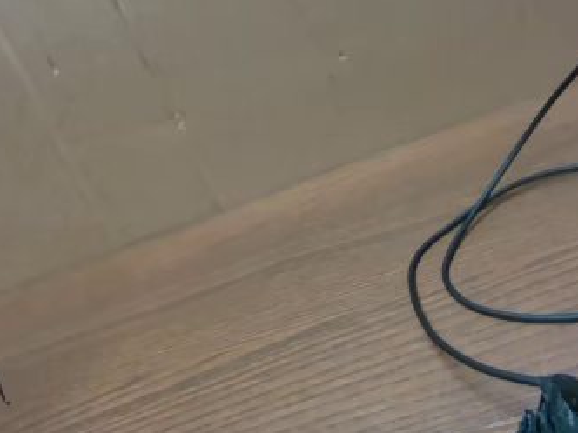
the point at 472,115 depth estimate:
60.4 centimeters
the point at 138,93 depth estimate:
60.9 centimeters
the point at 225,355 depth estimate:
42.9 centimeters
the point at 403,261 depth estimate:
44.1 centimeters
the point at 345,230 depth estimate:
51.8 centimeters
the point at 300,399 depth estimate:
36.2 centimeters
